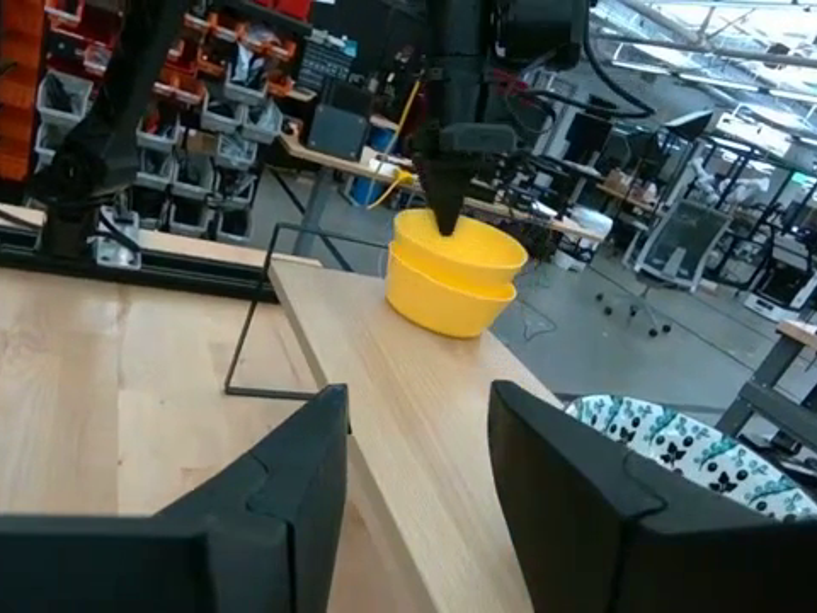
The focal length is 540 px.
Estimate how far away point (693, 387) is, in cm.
349.1
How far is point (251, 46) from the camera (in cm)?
209.1
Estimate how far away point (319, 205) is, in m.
2.77
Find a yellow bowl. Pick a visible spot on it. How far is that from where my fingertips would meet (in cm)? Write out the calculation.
Where the fingertips would meet: at (413, 402), depth ~ 10.9 cm
Yellow bowl: at (453, 312), depth ~ 44.1 cm
Ahead = object depth - fingertip depth = 44.1 - 10.9 = 33.2 cm
Right of the fingertips ~ 6.5 cm
Down from the fingertips ~ -1.6 cm
Straight-line distance = sqrt(ahead**2 + right**2 + down**2) = sqrt(33.2**2 + 6.5**2 + (-1.6)**2) = 33.9 cm
